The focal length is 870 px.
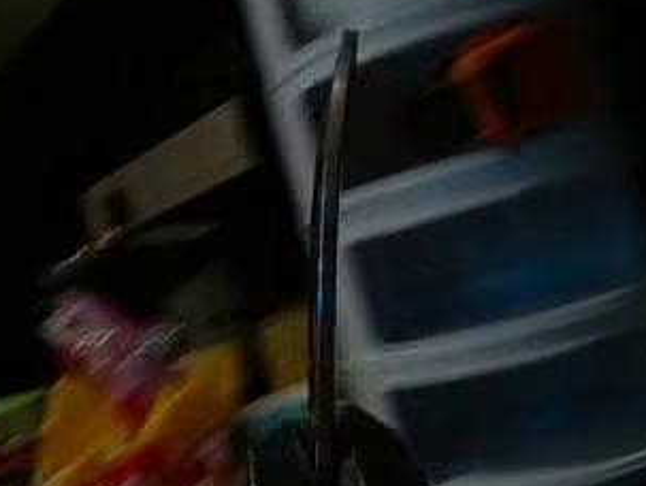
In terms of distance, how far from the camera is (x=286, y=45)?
611 mm

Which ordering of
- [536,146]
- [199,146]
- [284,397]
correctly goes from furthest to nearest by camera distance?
[199,146]
[284,397]
[536,146]

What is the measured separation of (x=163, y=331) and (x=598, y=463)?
13.52 inches

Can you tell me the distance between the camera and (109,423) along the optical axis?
618mm

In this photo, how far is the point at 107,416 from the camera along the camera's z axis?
62.1 centimetres

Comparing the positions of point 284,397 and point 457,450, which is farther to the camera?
point 284,397

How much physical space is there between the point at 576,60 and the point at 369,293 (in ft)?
0.64

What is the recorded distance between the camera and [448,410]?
0.58m

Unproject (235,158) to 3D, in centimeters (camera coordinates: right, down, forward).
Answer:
(-10.4, -9.8, 100.7)

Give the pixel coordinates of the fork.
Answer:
[327,244]

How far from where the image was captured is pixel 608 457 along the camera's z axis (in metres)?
0.55

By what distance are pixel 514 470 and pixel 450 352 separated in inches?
3.46

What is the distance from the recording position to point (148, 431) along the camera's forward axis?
1.935ft

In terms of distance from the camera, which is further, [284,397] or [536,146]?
[284,397]

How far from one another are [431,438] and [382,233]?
0.472ft

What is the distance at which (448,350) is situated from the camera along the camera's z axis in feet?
1.86

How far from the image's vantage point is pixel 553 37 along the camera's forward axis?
21.69 inches

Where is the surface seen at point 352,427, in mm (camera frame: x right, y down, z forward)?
(3, 20, 93)
